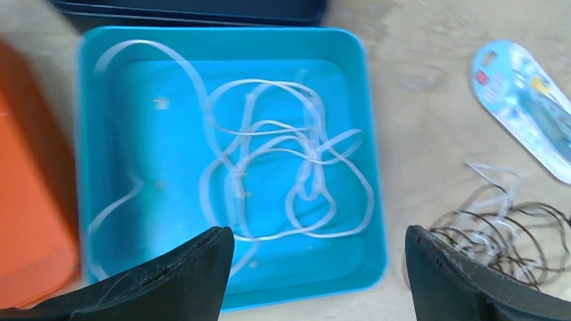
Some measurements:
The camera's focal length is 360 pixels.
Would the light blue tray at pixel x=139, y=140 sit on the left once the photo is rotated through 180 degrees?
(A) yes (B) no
B
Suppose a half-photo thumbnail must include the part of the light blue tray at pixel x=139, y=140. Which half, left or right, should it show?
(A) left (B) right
A
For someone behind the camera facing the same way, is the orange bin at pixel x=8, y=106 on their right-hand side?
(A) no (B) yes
A
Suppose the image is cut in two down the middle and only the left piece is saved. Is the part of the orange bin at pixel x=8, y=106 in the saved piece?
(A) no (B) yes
B
